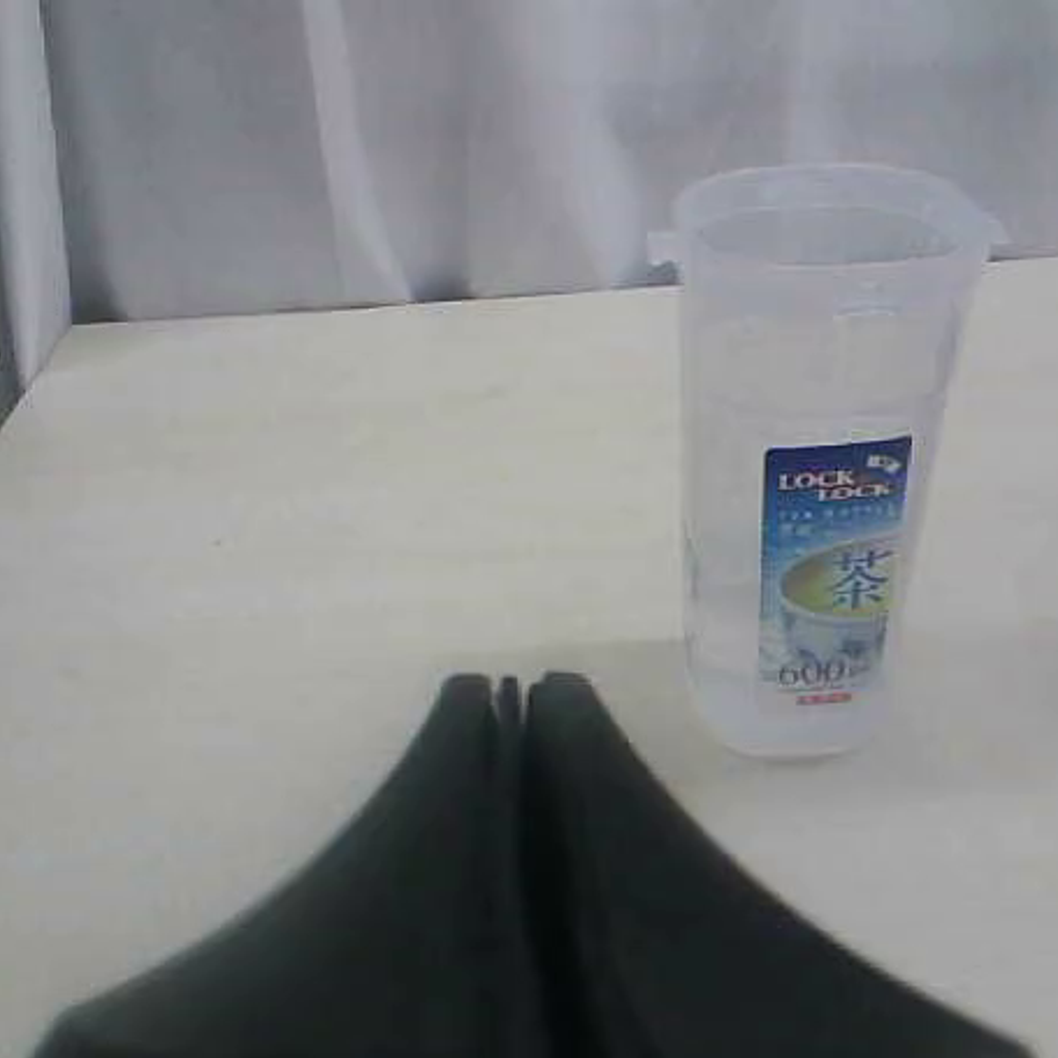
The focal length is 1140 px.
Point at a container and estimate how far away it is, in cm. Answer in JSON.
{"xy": [815, 453], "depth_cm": 29.7}
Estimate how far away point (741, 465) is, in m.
0.305
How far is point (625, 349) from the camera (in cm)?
61.2
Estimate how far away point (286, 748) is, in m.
0.379
